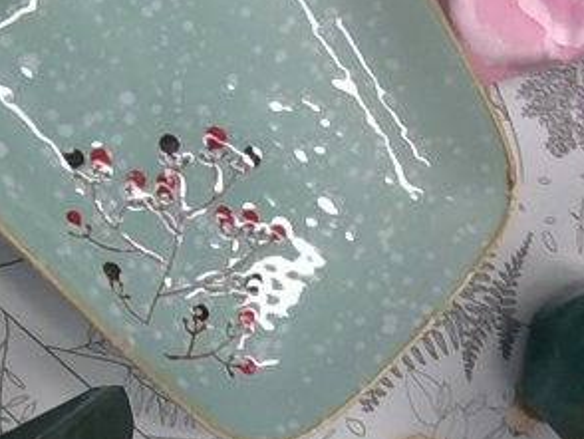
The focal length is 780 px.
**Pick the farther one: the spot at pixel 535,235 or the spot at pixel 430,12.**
The spot at pixel 535,235.

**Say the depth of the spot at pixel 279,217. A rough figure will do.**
24 centimetres.

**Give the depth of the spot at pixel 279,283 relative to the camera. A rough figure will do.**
24 centimetres.

